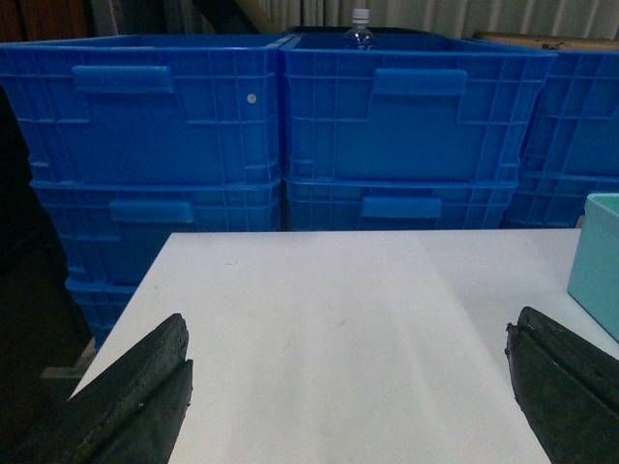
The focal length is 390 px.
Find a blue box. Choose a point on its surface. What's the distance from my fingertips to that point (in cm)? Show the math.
Where the fingertips would meet: at (352, 329), depth ≈ 10.0 cm
Blue box: at (427, 106), depth ≈ 46.5 cm
Forward = object depth - fingertip depth = 46.5 - 10.0 = 36.5 cm
Right of the fingertips ≈ 12.1 cm
Down from the fingertips ≈ -18.4 cm
Total distance = √(forward² + right² + down²) = √(36.5² + 12.1² + (-18.4)²) = 42.6 cm
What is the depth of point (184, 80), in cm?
41.8
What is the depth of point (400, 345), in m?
0.339
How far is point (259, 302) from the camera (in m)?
0.392
